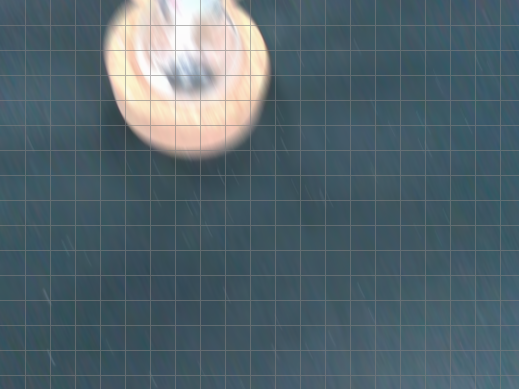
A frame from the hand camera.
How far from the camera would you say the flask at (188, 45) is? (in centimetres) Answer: 21.9 centimeters
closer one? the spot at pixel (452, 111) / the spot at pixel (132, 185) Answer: the spot at pixel (132, 185)
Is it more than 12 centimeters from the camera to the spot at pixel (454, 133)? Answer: yep
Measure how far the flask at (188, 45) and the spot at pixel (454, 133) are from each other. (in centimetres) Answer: 15.9 centimeters
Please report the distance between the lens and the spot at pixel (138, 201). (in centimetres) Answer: 24.2 centimeters
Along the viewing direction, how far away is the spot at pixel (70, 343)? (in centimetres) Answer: 21.8 centimeters
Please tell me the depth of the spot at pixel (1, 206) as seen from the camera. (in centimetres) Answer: 23.2 centimeters
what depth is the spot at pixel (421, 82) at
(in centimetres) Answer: 29.1 centimeters
